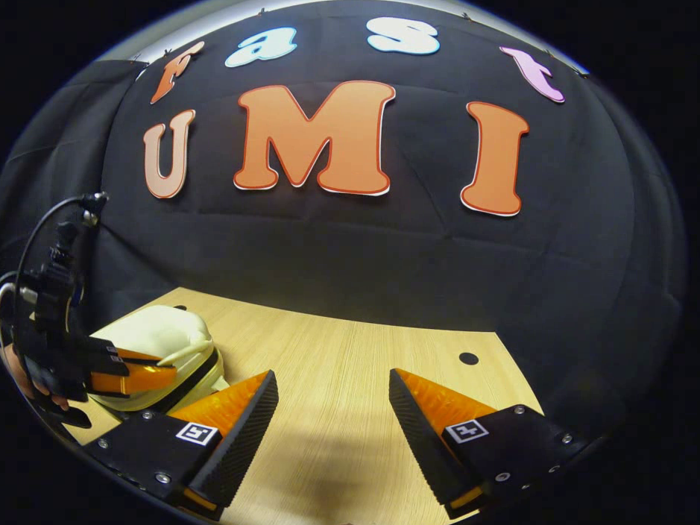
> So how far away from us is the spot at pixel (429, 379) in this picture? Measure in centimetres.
45.3 cm
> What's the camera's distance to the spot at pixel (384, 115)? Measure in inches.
15.9 in
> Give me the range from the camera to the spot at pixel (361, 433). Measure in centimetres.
31.0 cm
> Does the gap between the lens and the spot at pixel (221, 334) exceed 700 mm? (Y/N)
N
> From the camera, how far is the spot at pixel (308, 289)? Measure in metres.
0.627 m
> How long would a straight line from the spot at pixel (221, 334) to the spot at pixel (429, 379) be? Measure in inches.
20.6 in
